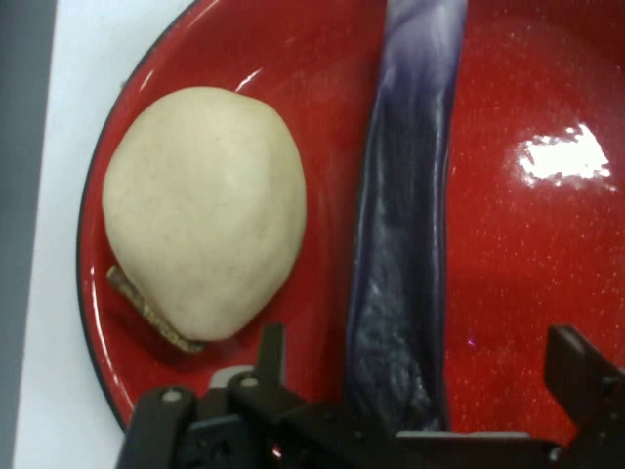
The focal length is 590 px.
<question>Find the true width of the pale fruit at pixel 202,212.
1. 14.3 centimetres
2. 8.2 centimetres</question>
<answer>2.</answer>
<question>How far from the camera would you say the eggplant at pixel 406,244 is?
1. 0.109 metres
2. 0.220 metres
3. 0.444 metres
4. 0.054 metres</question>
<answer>2.</answer>
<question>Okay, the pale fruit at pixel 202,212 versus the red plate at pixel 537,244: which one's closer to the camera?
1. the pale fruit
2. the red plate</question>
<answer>1.</answer>
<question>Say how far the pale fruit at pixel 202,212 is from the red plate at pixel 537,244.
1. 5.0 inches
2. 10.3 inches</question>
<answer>1.</answer>
